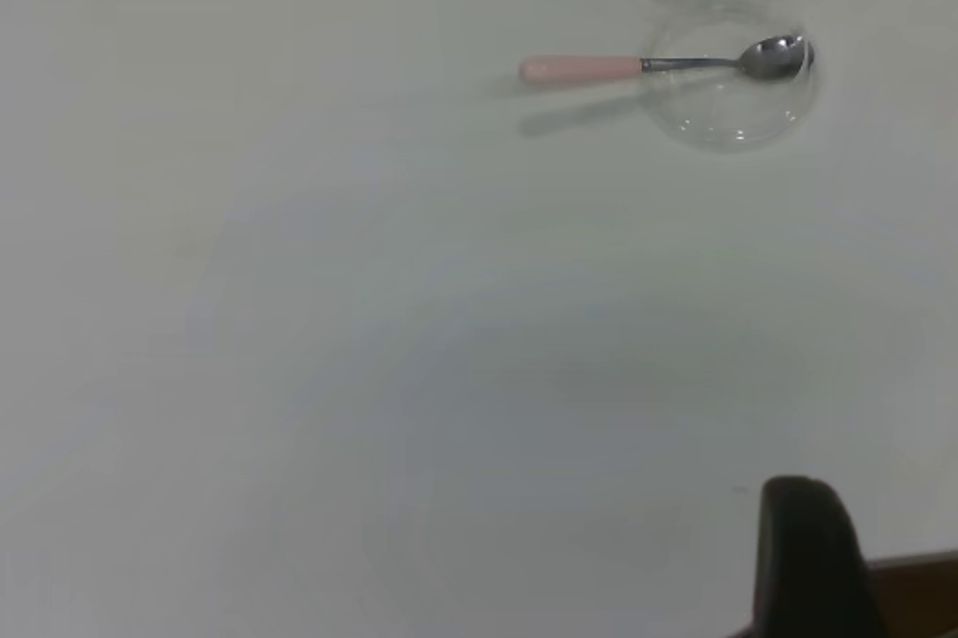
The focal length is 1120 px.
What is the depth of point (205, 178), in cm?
55.0
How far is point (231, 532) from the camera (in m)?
0.47
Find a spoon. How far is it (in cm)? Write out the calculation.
Position in the image: (774, 59)
Edge pixels: (526, 81), (813, 54)
Apparent size = √((813 − 526)² + (81 − 54)²) = 288 px
Actual size ≈ 14.1 cm
Distance = focal length × actual size ÷ apparent size = 1120 × 14.1 ÷ 288 = 54.8 cm
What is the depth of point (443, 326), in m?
0.51
